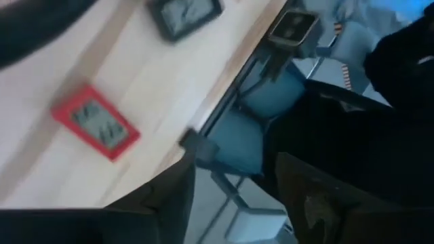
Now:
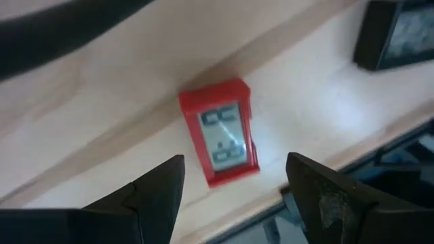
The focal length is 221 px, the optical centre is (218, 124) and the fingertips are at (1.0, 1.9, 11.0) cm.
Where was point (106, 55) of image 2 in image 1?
out of view
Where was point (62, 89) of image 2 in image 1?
out of view
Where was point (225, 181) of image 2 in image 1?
[119, 151]
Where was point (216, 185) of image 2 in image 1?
[115, 156]
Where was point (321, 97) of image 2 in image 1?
[158, 70]
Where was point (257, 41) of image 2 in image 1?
[86, 54]
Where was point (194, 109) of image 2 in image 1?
[62, 113]
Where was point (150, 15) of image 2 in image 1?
out of view
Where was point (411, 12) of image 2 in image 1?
[170, 1]
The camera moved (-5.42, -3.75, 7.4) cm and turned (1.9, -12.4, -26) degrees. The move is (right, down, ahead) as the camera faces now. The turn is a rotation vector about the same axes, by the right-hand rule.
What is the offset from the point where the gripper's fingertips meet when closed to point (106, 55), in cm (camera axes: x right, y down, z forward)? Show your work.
Match in image 1: out of view, so can't triangulate
Estimated depth ~ 10.0 cm
Right of the camera = (x - centre x) * depth / focal length = (106 - 218) * 10.0 / 221 = -5.1 cm
Down from the camera = (y - centre y) * depth / focal length = (55 - 124) * 10.0 / 221 = -3.1 cm
From the fingertips = (right, down, depth) - fingertips = (-5.1, -3.1, 10.0) - (1.0, 1.9, 11.0) = (-6.1, -5.0, -1.0) cm
If I closed now, would that point be between the fingertips? no
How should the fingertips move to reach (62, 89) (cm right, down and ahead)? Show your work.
Match in image 1: out of view, so can't triangulate
Estimated depth ~ 10.3 cm
Right of the camera = (x - centre x) * depth / focal length = (62 - 218) * 10.3 / 221 = -7.3 cm
Down from the camera = (y - centre y) * depth / focal length = (89 - 124) * 10.3 / 221 = -1.6 cm
From the fingertips = (right, down, depth) - fingertips = (-7.3, -1.6, 10.3) - (1.0, 1.9, 11.0) = (-8.3, -3.5, -0.7) cm
If I closed now, would that point be between the fingertips? no
